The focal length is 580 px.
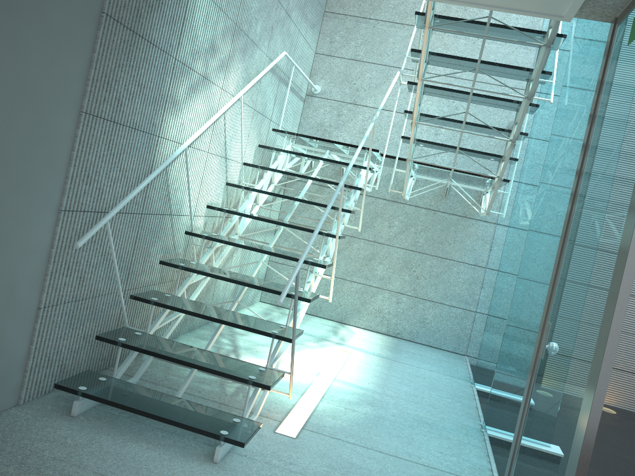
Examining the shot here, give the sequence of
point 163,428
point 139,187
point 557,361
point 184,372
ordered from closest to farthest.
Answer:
point 557,361, point 163,428, point 139,187, point 184,372

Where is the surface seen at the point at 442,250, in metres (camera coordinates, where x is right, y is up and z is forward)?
(1.13, -0.11, 5.23)

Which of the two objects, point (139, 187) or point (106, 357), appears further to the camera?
point (106, 357)

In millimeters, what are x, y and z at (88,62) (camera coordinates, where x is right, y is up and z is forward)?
(-908, 696, 2280)

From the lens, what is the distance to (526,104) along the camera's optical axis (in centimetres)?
328

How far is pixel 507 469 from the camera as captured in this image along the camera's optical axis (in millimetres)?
2420

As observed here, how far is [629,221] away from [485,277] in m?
3.48

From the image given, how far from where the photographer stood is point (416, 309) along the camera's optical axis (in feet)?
17.4

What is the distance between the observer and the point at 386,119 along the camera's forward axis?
5.30 meters

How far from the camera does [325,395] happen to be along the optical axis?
10.9 feet

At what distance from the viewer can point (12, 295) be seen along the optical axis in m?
2.19

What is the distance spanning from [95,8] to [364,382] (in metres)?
2.64

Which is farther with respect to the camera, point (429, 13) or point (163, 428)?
point (429, 13)

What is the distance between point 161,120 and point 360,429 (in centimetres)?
186

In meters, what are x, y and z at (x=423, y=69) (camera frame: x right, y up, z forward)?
(0.63, 1.00, 3.40)

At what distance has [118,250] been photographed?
2.83 m

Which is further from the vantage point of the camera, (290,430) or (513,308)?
(513,308)

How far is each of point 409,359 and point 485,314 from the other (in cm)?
70

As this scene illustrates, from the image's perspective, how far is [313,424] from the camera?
2.88m

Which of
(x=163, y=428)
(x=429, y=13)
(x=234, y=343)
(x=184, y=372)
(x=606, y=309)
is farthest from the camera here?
(x=234, y=343)

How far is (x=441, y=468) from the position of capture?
269cm

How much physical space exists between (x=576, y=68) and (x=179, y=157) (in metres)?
2.15

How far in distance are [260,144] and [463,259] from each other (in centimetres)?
219
